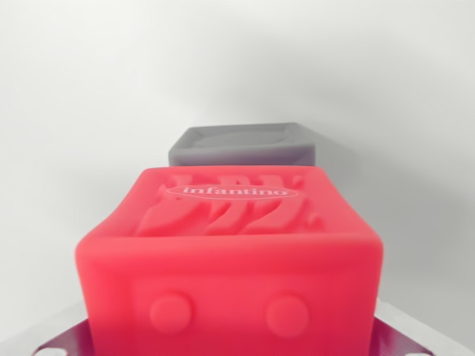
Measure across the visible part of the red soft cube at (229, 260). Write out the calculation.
Real size ≈ 5.7 cm
Edges: (76, 260), (381, 260)
Size in pixels = 381 - 76 = 305 px
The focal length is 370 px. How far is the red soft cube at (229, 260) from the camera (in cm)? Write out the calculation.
Depth = focal length · real size / size in pixels = 370 · 5.7 / 305 = 6.9 cm
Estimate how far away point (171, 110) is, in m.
0.181
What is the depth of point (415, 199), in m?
0.194
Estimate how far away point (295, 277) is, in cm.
7.1
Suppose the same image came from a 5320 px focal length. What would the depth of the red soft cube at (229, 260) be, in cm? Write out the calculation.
Depth = focal length · real size / size in pixels = 5320 · 5.7 / 305 = 99.4 cm
